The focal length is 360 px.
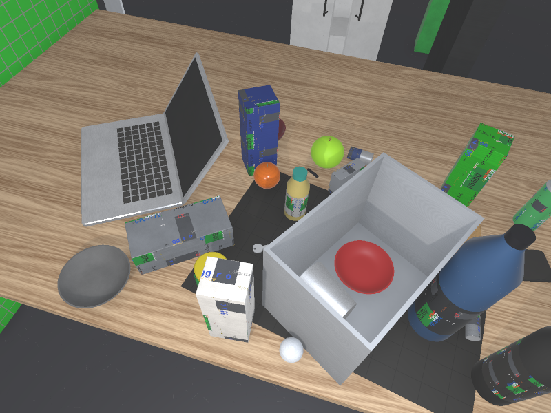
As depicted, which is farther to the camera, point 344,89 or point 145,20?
point 145,20

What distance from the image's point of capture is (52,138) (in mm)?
967

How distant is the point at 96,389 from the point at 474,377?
1.15 metres

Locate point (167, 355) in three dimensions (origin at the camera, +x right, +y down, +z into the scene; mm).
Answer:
(-384, 527, 1288)

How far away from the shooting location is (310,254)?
71.6cm

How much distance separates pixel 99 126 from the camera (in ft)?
3.23

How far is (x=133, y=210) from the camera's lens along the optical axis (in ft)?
2.70

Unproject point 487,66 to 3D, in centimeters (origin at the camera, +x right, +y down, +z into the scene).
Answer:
(143.1, -94.4, 245.2)

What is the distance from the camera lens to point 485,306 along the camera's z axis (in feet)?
1.78

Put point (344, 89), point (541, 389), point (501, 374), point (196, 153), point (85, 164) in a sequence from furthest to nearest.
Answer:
1. point (344, 89)
2. point (85, 164)
3. point (196, 153)
4. point (501, 374)
5. point (541, 389)

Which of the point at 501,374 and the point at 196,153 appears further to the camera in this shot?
the point at 196,153

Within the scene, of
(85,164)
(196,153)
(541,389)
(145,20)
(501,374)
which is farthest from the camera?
(145,20)

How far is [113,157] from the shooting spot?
917mm

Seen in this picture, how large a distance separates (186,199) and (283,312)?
35.7 cm

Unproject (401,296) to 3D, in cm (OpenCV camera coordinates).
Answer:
(25.4, 18.1, 73.3)

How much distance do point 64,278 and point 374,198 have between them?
2.090 feet

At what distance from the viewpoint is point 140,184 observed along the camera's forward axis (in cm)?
86.9

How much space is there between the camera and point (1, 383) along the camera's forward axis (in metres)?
1.22

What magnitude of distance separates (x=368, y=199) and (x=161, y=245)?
1.408 feet

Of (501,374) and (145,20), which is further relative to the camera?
(145,20)

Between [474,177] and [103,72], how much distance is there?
1.10 m

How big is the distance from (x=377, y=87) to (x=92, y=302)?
0.99 meters

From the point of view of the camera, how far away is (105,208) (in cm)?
82.5
